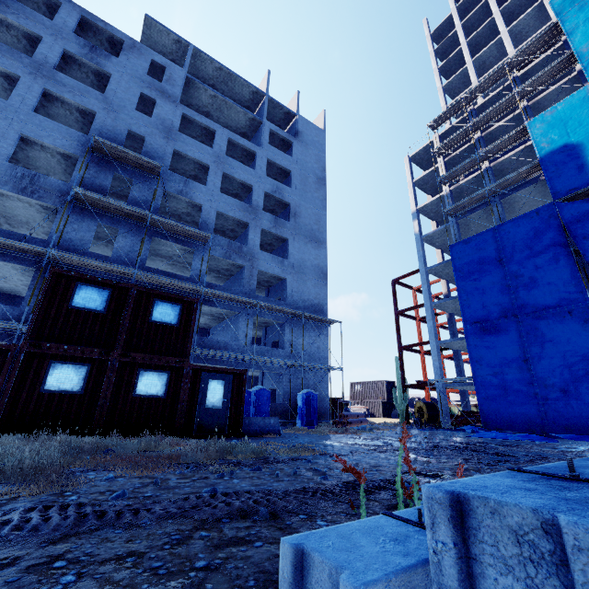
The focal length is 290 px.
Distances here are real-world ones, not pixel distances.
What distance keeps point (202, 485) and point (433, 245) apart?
35.9m

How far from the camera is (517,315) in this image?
21953 mm

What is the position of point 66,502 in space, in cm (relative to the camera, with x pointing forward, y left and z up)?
(332, 257, -235)

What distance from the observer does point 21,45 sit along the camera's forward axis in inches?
811

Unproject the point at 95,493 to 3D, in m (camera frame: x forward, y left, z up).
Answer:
(3.70, 2.50, -2.50)

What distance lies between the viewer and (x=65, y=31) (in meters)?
20.6

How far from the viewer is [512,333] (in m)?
22.0

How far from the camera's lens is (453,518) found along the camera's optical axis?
1.18m

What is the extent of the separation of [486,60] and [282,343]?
44.7m

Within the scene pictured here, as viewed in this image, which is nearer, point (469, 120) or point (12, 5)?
point (12, 5)

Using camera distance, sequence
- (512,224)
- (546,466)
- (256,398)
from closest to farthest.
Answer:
(546,466), (256,398), (512,224)

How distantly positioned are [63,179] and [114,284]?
55.9ft

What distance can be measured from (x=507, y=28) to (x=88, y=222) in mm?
49264

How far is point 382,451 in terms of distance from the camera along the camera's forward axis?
28.3 feet

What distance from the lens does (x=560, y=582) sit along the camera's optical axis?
923mm

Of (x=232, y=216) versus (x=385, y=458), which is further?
(x=232, y=216)

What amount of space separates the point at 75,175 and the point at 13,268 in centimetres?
657

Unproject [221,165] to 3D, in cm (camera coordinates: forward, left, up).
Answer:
(2506, 623, 1100)

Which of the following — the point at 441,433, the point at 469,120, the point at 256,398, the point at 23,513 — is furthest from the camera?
the point at 469,120

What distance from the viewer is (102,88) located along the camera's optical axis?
2325 cm

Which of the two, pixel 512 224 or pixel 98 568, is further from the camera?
pixel 512 224

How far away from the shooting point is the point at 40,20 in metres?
19.9

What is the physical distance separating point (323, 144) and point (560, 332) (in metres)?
28.9
